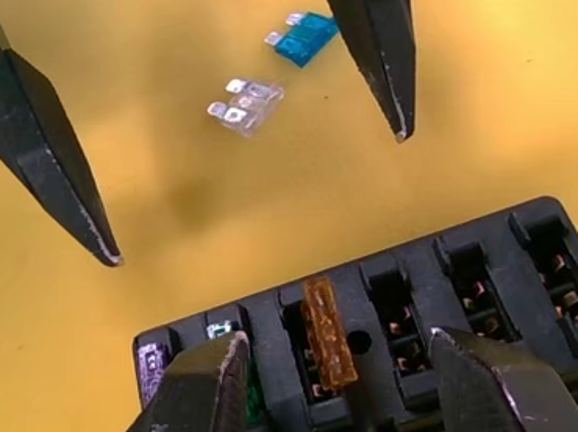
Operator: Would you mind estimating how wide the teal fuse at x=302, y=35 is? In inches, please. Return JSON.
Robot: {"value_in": 0.7}
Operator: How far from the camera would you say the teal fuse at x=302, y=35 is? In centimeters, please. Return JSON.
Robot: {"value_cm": 18.8}
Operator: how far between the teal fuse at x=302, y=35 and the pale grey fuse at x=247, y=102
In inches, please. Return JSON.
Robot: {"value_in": 1.1}
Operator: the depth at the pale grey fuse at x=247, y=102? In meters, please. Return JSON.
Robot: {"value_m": 0.186}
